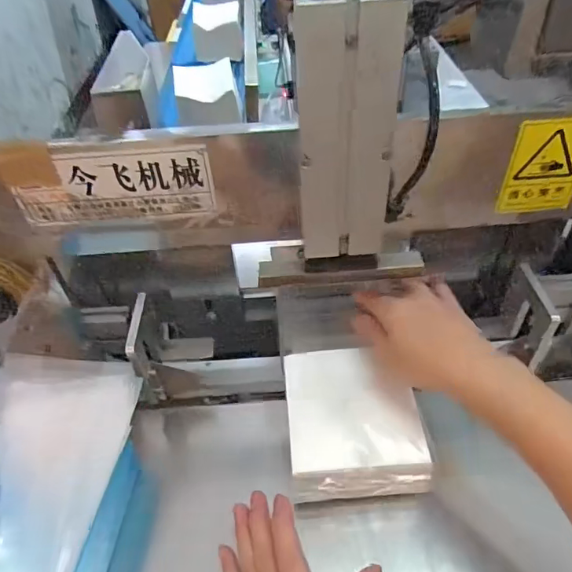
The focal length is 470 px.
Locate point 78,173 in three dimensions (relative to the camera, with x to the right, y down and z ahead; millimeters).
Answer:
(-152, -82, 343)

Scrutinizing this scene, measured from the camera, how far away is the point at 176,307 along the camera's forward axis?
608 millimetres

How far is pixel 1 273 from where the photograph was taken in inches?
15.35

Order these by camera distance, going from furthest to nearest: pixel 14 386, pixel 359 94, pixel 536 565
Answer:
pixel 536 565 > pixel 14 386 > pixel 359 94

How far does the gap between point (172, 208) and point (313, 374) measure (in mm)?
197

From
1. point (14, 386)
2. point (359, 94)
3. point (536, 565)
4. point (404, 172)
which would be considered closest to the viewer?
point (359, 94)

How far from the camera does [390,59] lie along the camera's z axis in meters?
0.275

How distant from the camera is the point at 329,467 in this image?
382 mm

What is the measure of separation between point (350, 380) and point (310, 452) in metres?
0.075

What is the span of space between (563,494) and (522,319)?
0.731ft

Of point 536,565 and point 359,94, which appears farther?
point 536,565

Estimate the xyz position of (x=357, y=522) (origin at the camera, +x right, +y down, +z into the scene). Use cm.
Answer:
(6.6, 21.5, 42.9)

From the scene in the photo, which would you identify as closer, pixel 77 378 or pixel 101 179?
pixel 101 179

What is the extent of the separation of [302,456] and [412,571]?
0.440 ft

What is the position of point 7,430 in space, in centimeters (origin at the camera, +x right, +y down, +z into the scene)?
(-24.3, 12.6, 41.0)

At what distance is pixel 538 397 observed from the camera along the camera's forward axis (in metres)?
0.319

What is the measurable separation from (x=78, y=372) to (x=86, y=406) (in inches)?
1.33

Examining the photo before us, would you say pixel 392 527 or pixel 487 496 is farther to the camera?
pixel 487 496

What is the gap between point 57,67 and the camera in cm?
240.3

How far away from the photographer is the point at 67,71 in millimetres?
2500

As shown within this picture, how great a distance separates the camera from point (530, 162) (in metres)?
0.356

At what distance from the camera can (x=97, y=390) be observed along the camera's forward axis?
40.8cm

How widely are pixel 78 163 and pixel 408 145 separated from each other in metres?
0.233
